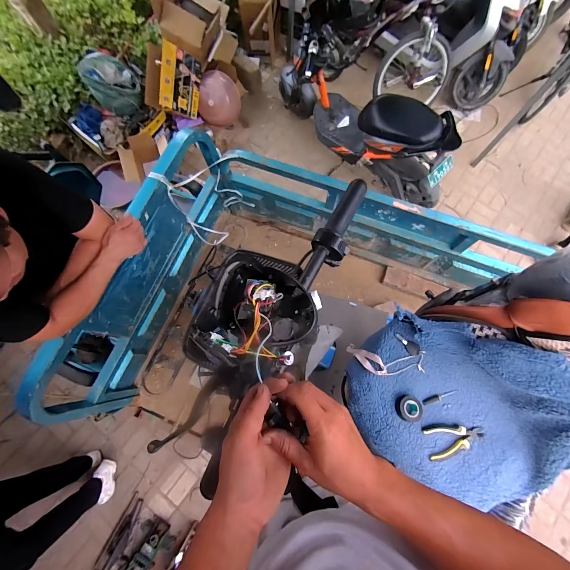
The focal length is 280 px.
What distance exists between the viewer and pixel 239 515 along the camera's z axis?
254mm

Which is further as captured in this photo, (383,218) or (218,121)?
(218,121)

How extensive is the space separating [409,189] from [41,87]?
2.535 metres

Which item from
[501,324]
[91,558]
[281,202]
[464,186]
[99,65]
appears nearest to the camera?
[501,324]

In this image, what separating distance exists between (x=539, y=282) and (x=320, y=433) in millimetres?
498

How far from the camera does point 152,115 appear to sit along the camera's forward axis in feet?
6.602

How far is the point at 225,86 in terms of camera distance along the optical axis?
6.836 ft

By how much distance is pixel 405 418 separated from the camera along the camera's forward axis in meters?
0.682

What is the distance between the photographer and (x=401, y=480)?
0.298 meters

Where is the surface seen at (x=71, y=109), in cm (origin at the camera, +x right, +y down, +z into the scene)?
(-145.0, -119.0, 187.2)

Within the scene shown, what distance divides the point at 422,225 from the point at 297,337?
3.054 ft

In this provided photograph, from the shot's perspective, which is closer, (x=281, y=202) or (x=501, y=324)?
(x=501, y=324)

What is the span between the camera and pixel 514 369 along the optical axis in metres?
0.559

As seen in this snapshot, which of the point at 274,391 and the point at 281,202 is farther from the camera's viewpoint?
the point at 281,202

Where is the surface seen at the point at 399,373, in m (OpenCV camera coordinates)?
(0.296, 0.229, 0.712)

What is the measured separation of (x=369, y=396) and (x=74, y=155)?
9.044 ft

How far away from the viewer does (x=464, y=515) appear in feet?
0.924

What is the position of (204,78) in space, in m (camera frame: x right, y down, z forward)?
(-0.599, -1.535, 2.051)

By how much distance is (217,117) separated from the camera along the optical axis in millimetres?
2142

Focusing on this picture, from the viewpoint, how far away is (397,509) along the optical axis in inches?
10.99

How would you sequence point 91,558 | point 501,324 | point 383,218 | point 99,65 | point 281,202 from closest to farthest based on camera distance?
1. point 501,324
2. point 383,218
3. point 281,202
4. point 91,558
5. point 99,65

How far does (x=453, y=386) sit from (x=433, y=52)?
2.331 meters

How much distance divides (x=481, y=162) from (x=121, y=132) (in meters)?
2.761
